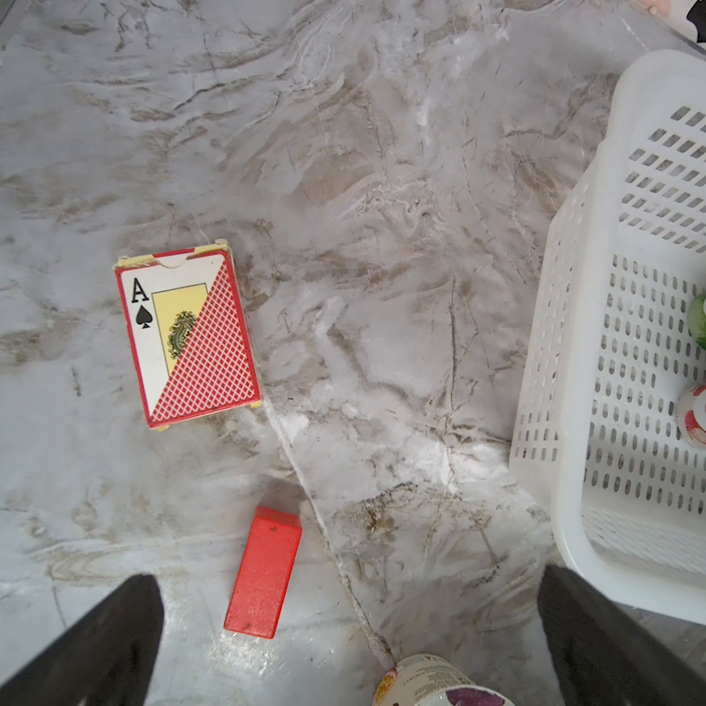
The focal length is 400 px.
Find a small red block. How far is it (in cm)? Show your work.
Pixel: (277, 530)
Endpoints: (240, 566), (289, 580)
Apparent size = √((289 − 240)² + (580 − 566)²) = 51 px
True size ≈ 2.7 cm
Distance = focal length × true size / apparent size = 400 × 2.7 / 51 = 21.2 cm
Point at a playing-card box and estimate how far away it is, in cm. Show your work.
Pixel: (190, 346)
Endpoints: (170, 252), (205, 414)
Apparent size = √((205 − 170)² + (414 − 252)²) = 166 px
True size ≈ 9.1 cm
Distance = focal length × true size / apparent size = 400 × 9.1 / 166 = 21.9 cm
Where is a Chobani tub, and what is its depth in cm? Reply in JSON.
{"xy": [422, 682], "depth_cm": 21.9}
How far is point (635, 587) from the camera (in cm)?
17.3
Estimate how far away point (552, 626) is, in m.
0.087
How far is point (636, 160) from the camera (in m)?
0.246
